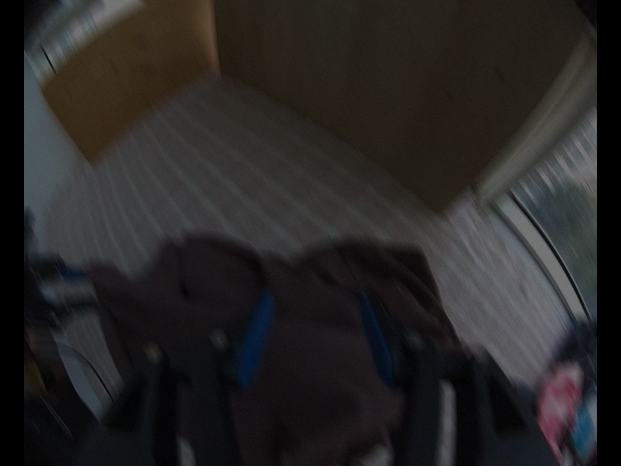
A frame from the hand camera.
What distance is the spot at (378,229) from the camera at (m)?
0.302
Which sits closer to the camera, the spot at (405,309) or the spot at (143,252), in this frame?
spot at (405,309)
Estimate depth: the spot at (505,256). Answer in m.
0.287
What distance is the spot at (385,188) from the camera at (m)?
0.326
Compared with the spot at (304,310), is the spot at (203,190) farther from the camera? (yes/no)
Yes
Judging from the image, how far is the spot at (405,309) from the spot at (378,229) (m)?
0.114
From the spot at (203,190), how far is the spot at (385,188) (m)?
0.271
